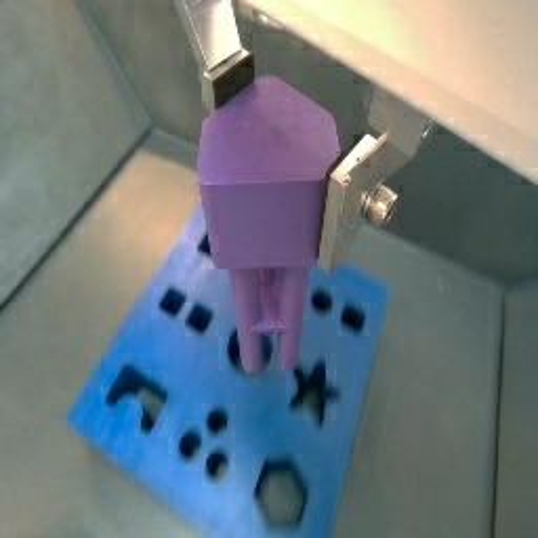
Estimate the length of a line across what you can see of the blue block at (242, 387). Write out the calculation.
True size ≈ 22.9 cm
Edges: (116, 337), (354, 431)
Size in the image = √((354 - 116)² + (431 - 337)²) = 256 px
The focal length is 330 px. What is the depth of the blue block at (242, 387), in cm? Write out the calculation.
Distance from the camera = focal length × true size / size in the image = 330 × 22.9 / 256 = 29.5 cm
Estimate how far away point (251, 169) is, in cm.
11.2
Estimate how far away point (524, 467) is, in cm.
28.1
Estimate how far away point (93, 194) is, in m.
0.47
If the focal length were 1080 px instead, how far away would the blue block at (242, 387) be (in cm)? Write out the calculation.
Distance from the camera = focal length × true size / size in the image = 1080 × 22.9 / 256 = 96.6 cm
